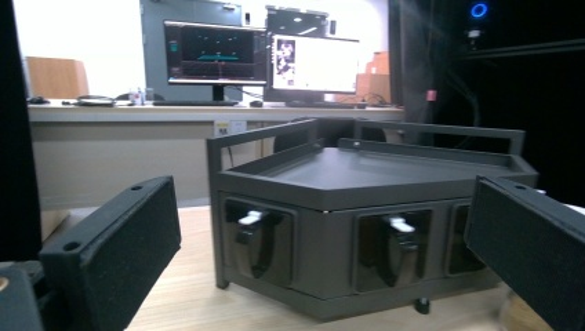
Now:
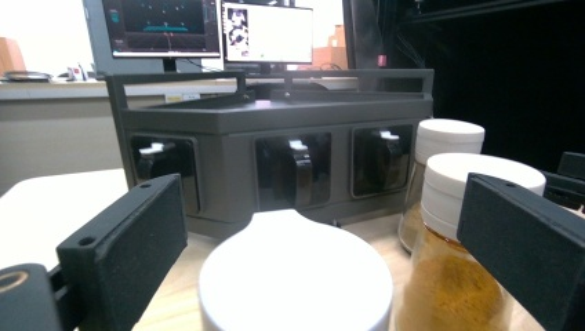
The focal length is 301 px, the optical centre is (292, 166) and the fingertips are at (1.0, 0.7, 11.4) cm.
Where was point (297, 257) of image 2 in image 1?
out of view
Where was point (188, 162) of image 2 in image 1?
[276, 226]
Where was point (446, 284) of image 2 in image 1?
out of view
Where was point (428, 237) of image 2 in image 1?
out of view
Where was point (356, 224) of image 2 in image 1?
[444, 300]
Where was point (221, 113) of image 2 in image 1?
[327, 190]
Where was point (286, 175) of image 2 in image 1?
[382, 253]
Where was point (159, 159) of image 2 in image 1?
[255, 228]
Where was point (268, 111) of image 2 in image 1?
[372, 187]
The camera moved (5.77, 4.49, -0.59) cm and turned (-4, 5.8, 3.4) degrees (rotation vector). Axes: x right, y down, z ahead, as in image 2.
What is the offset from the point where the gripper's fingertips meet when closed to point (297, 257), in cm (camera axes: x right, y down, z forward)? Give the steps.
In image 1: out of view, so can't triangulate
Estimated depth ≈ 8.6 cm
Right of the camera = (x - centre x) · depth / focal length = (297 - 292) · 8.6 / 301 = 0.1 cm
Down from the camera = (y - centre y) · depth / focal length = (257 - 166) · 8.6 / 301 = 2.6 cm
From the fingertips = (right, down, depth) - fingertips = (0.1, 2.6, 8.6) - (1.0, 0.7, 11.4) = (-0.9, 1.9, -2.8) cm
Between the fingers? maybe
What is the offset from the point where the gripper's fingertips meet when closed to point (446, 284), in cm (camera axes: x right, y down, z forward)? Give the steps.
In image 1: out of view, so can't triangulate
Estimated depth ≈ 14.8 cm
Right of the camera = (x - centre x) · depth / focal length = (446 - 292) · 14.8 / 301 = 7.6 cm
Down from the camera = (y - centre y) · depth / focal length = (284 - 166) · 14.8 / 301 = 5.8 cm
From the fingertips = (right, down, depth) - fingertips = (7.6, 5.8, 14.8) - (1.0, 0.7, 11.4) = (6.6, 5.1, 3.4) cm
Between the fingers? no
